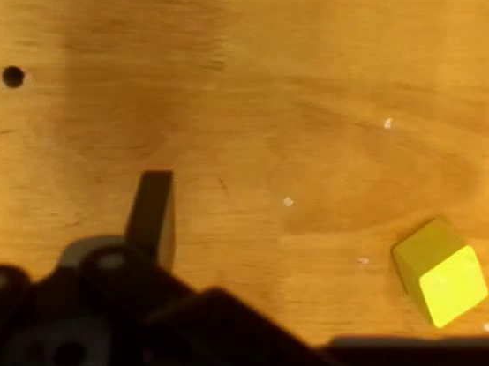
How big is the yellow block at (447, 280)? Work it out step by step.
Real size ≈ 4.3 cm
Edge pixels: (414, 234), (468, 310)
Apparent size = sqrt((468 - 414)^2 + (310 - 234)^2) = 93 px
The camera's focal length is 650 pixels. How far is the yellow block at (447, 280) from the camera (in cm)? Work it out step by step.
Distance = focal length * real size / apparent size = 650 * 4.3 / 93 = 30.1 cm
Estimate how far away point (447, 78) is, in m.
0.303
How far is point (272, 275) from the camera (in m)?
0.315
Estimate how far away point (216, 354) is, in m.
0.084
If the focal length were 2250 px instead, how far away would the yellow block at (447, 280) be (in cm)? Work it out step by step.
Distance = focal length * real size / apparent size = 2250 * 4.3 / 93 = 104.0 cm
